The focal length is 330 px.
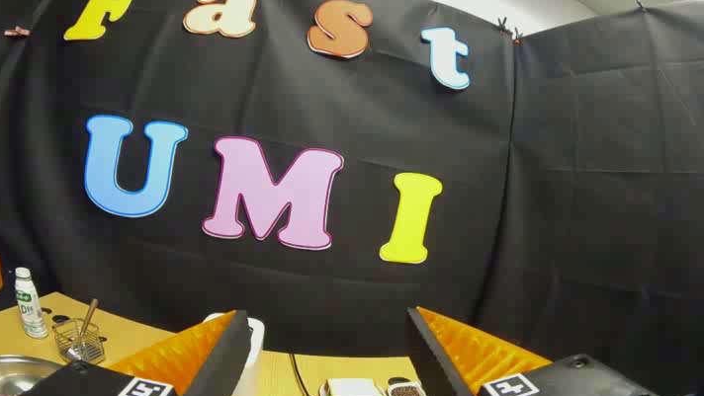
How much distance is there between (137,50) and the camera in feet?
2.423

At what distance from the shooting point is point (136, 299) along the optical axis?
80.8 cm

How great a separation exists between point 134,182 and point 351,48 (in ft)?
2.828

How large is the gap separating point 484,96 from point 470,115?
0.430 ft

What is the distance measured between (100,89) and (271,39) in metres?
0.595

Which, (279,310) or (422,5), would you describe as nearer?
(279,310)

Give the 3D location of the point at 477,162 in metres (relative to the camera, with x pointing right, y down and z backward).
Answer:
(0.447, -0.136, -1.072)

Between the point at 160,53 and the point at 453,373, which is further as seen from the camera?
the point at 160,53

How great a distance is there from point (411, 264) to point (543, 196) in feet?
1.760

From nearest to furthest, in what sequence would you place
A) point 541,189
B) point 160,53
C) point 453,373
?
point 453,373 → point 160,53 → point 541,189

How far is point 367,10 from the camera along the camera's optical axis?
3.360 feet

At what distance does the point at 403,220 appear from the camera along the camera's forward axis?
0.985 meters

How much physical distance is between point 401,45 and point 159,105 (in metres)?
0.866

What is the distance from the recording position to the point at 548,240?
936 mm

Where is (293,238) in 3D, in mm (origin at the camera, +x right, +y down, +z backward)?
(-167, 133, -900)

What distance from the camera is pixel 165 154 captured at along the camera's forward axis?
2.669ft

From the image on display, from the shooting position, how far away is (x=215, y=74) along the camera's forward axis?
0.864m

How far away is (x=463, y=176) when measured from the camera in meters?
1.052

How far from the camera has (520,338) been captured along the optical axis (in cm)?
90.7

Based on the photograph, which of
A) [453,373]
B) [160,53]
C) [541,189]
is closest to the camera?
[453,373]

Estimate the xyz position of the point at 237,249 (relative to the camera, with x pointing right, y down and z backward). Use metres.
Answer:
(-0.323, 0.172, -0.864)

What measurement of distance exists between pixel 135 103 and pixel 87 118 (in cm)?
17.1
